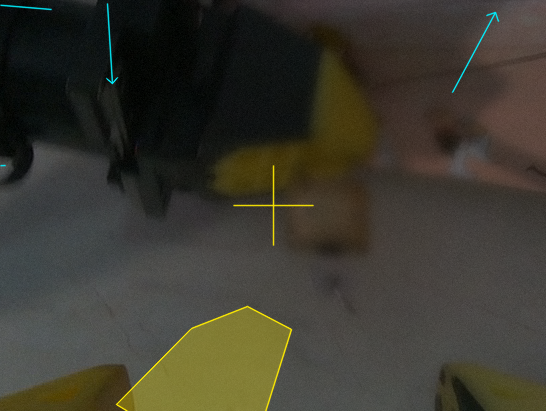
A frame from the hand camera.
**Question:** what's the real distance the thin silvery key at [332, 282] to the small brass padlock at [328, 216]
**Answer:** Close to 6.0 centimetres.

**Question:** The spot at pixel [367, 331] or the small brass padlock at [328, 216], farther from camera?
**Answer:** The spot at pixel [367, 331] lies farther out.

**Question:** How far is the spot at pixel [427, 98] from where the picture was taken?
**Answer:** Around 20.1 centimetres.

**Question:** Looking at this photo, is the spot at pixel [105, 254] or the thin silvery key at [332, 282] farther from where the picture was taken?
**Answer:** The spot at pixel [105, 254] sits farther back.

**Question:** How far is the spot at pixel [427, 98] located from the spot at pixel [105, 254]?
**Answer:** About 19.5 centimetres apart.

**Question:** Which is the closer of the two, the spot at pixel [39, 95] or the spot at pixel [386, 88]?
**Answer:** Pretty sure it's the spot at pixel [39, 95].

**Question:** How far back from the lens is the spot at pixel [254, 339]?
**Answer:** 23.5 centimetres or so.

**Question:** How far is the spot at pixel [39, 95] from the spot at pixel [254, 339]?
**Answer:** Looks like 13.2 centimetres.

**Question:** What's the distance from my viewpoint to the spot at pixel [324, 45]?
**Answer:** Around 19.0 centimetres.

